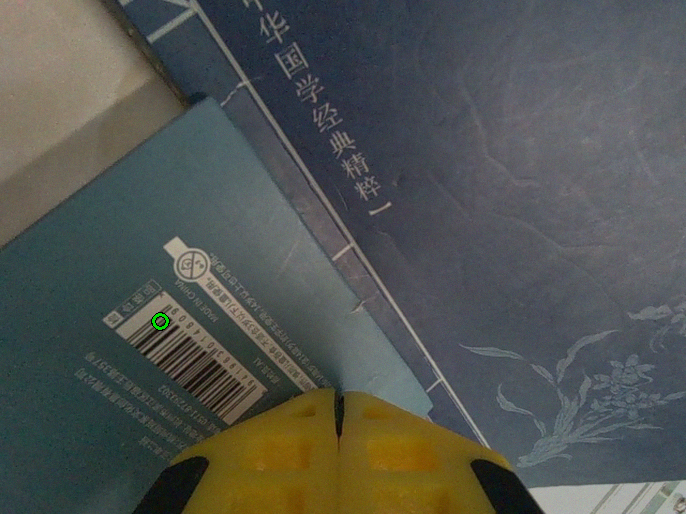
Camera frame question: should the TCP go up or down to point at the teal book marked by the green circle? I'd say up.
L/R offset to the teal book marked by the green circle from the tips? That's 0.030 m left.
